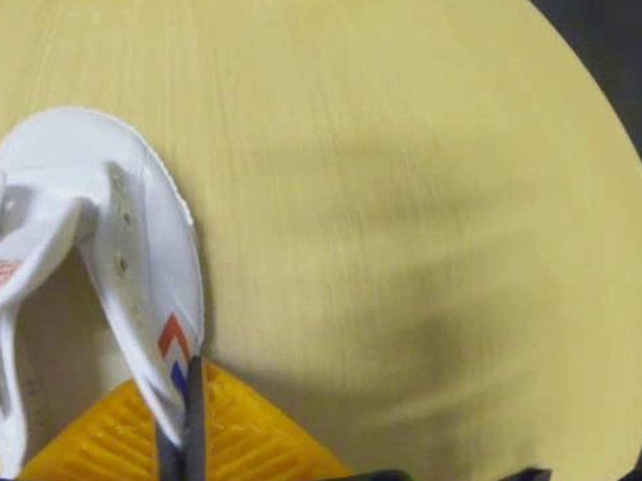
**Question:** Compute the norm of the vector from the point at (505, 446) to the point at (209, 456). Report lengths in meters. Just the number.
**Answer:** 0.178

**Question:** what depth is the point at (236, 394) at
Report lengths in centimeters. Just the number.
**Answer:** 13.2

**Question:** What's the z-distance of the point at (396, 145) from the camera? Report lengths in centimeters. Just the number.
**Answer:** 24.4

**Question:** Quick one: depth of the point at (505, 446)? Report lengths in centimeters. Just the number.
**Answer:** 19.8

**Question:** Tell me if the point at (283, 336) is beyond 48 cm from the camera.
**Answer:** no

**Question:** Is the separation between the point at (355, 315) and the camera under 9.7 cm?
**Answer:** no

